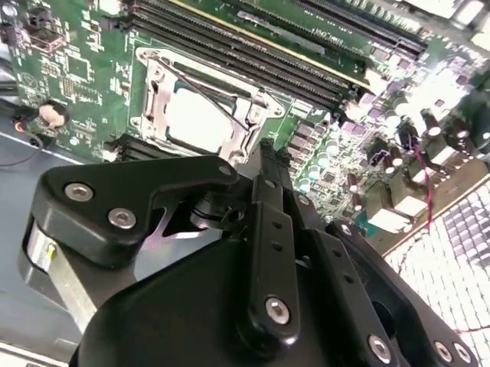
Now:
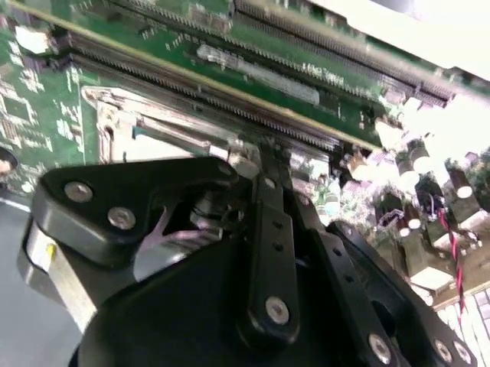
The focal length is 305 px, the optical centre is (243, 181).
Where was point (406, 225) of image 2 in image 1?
[391, 165]
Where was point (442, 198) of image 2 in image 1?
[418, 138]
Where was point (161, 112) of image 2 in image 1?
[199, 68]
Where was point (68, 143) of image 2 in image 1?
[117, 98]
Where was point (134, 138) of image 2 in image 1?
[175, 91]
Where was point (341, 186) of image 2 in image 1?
[340, 127]
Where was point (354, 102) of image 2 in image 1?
[351, 57]
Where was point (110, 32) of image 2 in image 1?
out of view
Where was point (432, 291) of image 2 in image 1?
[411, 218]
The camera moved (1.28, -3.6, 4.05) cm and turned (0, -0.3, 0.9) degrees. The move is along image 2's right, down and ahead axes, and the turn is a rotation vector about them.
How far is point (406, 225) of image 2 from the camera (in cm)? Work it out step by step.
Same point in image 1: (391, 165)
Lens distortion: small
With the camera's turn undone = (391, 165) rotated by (0, 0.3, -0.9) degrees = (393, 163)
Disparity in y = 163 − 225 = -62 px
Pixels from centre = 163 − 181 = -18 px
Depth = (focal length × move down − pixels from centre × move ahead) / disparity = (305 × (-3.6) − (-18) × 4.05) / (-62) = (-1098 − (-72.9)) / (-62) = -1025.1 / (-62) = 16.5 cm
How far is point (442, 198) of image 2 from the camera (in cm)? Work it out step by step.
Same point in image 1: (418, 138)
Lens distortion: small
With the camera's turn undone = (418, 138) rotated by (0, 0.3, -0.9) degrees = (419, 135)
Disparity in y = 135 − 198 = -63 px
Pixels from centre = 135 − 181 = -46 px
Depth = (focal length × move down − pixels from centre × move ahead) / disparity = (305 × (-3.6) − (-46) × 4.05) / (-63) = (-1098 − (-186.3)) / (-63) = -911.7 / (-63) = 14.5 cm
